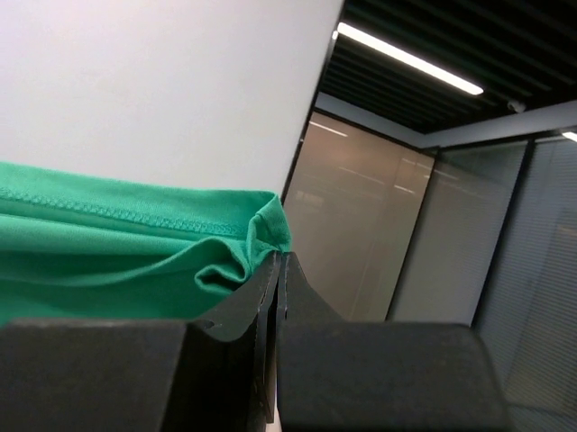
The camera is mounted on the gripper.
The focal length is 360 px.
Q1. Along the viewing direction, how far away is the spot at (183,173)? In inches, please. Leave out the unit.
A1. 31.5

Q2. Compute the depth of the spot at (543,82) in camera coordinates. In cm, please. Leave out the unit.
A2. 200.2

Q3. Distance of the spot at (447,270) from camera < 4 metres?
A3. yes

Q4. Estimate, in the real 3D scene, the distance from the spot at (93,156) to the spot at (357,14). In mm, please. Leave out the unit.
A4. 1535

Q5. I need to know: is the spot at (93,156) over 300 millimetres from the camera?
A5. yes

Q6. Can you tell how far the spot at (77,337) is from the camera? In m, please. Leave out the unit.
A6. 0.033

